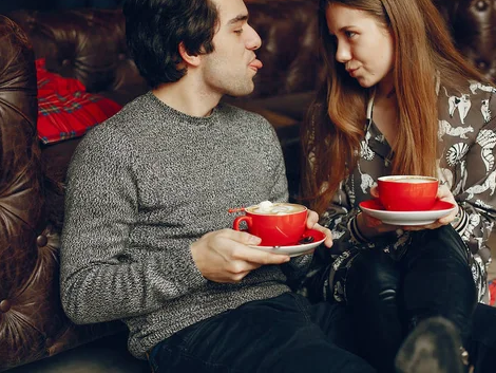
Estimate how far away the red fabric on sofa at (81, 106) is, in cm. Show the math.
Endpoints: (37, 106), (121, 106)
Real span ≈ 25.6 cm
Span in the image = 121 − 37 = 84 px
Focal length ≈ 750 px
Depth = focal length × real span ÷ span in the image = 750 × 25.6 ÷ 84 = 228.6 cm
